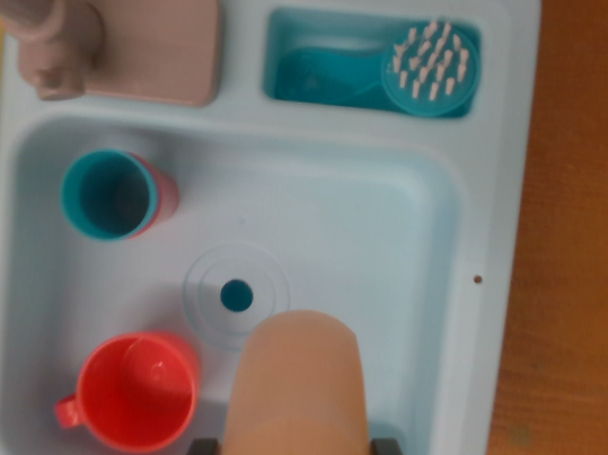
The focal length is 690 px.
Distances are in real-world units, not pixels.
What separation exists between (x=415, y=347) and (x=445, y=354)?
0.172 feet

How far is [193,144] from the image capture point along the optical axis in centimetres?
35.9

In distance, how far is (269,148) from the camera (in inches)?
13.47

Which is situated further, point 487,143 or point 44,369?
point 44,369

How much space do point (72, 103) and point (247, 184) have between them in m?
0.100

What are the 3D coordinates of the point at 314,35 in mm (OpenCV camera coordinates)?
(5, -92, 331)

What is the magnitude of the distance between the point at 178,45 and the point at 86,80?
4.1 cm

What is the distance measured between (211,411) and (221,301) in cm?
6.1

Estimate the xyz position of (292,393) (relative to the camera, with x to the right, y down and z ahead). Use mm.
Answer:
(-2, 31, 129)

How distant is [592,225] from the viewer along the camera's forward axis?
393 mm

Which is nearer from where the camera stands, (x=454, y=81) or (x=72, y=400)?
(x=454, y=81)

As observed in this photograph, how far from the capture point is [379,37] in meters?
0.321

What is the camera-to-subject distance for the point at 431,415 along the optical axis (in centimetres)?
31.6

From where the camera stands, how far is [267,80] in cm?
31.1

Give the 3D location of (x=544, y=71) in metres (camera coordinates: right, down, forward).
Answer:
(0.133, -0.086, 0.386)

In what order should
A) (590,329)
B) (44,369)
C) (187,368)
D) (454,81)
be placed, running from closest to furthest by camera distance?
(454,81), (187,368), (44,369), (590,329)

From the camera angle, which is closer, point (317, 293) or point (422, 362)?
point (422, 362)

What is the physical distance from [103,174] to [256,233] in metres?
0.085

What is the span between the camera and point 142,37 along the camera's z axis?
0.286 metres

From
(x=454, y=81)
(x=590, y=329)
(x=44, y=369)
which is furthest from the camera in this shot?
(x=590, y=329)

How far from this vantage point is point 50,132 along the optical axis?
32.0 cm

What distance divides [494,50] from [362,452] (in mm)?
217

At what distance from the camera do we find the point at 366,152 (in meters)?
0.322
